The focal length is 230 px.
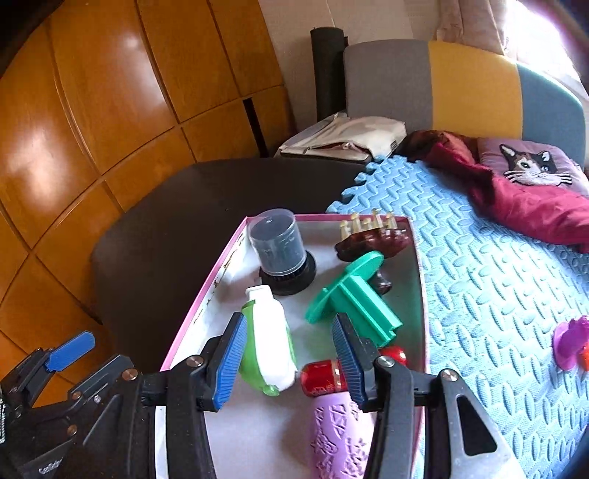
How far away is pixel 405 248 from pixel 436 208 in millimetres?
116

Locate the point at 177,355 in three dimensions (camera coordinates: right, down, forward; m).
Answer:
(-0.097, 0.085, 0.166)

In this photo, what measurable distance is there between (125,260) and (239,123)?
0.901 m

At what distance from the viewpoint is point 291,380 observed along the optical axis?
0.130 m

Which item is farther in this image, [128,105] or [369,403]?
[128,105]

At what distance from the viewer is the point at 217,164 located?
0.631m

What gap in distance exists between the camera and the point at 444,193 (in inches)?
10.56

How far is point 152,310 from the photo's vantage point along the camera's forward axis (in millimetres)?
256

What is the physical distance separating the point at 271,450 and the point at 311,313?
11.1 cm

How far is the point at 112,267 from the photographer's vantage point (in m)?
0.389

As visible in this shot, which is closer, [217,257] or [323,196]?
[217,257]

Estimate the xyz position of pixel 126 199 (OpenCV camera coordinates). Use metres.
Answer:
(-0.612, -0.218, 0.667)

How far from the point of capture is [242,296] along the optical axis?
8.82 inches

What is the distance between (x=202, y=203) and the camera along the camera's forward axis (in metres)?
0.452

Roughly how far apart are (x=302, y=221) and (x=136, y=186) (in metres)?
0.775

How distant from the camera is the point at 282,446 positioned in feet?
0.388
